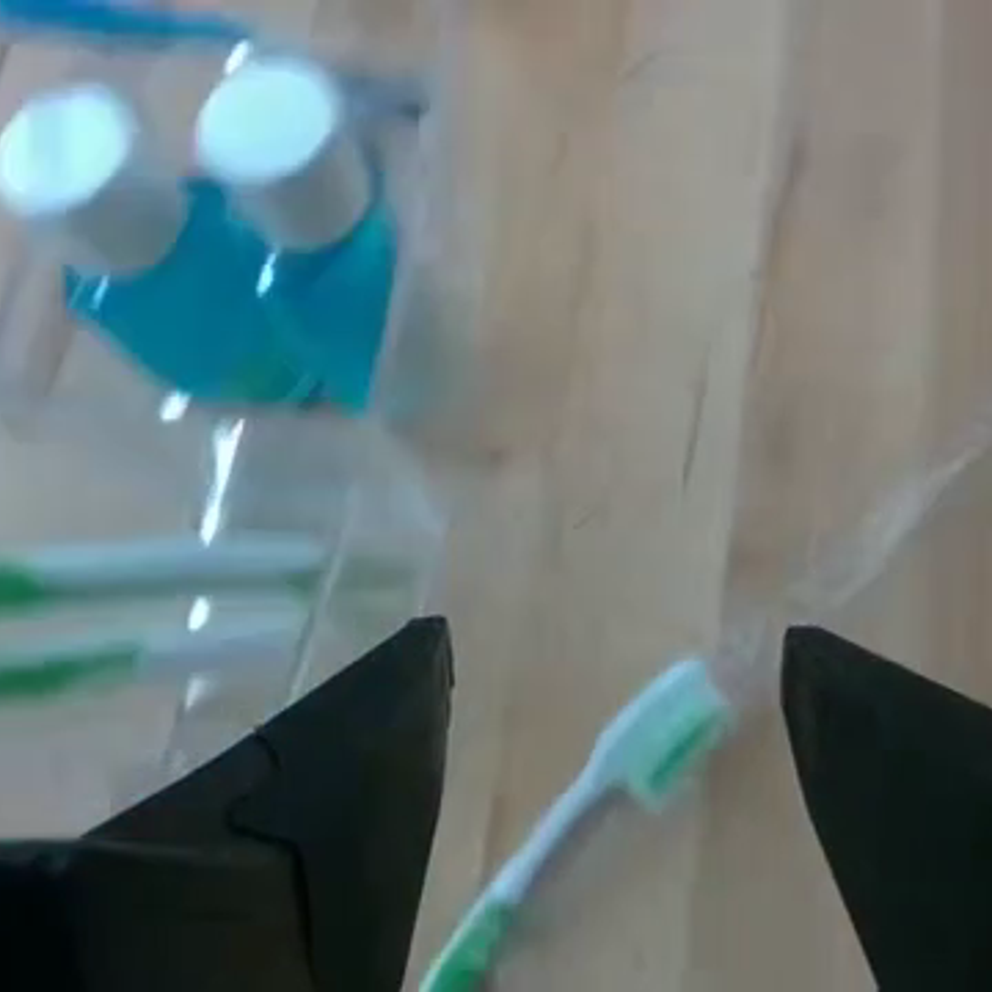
Prompt: If the gripper were to line up with the white-green toothbrush at (x=629, y=772), would it shift left or right?
Response: To line up with the white-green toothbrush at (x=629, y=772), the gripper must shift right.

Prompt: how much further forward from fingertips to the white-green toothbrush at (x=629, y=772)
Report lengths in mm.
Response: Ignoring sideways offset, the white-green toothbrush at (x=629, y=772) is ahead of the fingertips along the gripper's pointing direction by 70 mm.

Prompt: Give the vertical distance between the gripper's pointing direction and the white-green toothbrush at (x=629, y=772) in the hand-mounted camera view. Report lengths in mm.
Response: In the tool frame, the up-or-down offset from the tool line to the white-green toothbrush at (x=629, y=772) is 69 mm down.

